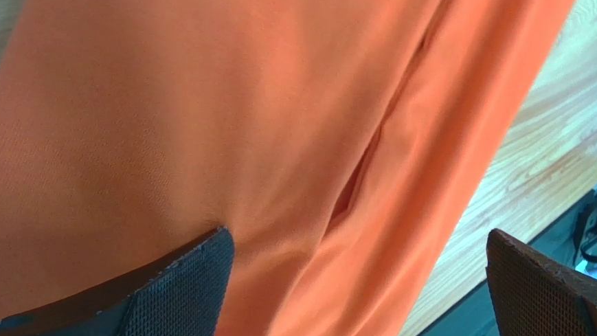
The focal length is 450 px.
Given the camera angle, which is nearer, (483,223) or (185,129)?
(185,129)

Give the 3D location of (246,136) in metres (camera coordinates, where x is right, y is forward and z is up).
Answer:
(-0.016, 0.147, 0.010)

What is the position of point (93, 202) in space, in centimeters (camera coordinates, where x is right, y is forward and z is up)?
(-5.4, 12.7, -0.9)

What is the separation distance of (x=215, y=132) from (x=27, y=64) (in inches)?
1.94

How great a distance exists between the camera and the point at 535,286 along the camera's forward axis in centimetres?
9.9

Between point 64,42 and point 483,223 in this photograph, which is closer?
point 64,42

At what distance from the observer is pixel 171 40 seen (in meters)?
0.123

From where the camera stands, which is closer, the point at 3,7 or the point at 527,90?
the point at 3,7

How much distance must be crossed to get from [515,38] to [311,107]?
0.374 ft

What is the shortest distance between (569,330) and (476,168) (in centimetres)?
16.5

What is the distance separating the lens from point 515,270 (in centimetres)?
11.1

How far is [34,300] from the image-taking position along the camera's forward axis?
5.04 inches

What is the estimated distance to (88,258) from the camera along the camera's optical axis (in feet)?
0.434

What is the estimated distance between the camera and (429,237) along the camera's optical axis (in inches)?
8.97

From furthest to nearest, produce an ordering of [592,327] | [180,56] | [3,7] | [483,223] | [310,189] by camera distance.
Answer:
[483,223] > [310,189] > [180,56] > [3,7] > [592,327]

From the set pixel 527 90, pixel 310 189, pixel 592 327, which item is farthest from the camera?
pixel 527 90

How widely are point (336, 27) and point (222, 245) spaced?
82 millimetres

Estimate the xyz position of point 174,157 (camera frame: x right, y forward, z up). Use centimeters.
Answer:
(-3.5, 13.6, 0.3)

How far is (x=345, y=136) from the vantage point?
0.169 metres

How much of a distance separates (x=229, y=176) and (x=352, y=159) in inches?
1.95

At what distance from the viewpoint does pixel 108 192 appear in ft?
0.423

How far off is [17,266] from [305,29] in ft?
0.342

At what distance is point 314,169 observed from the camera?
0.550ft
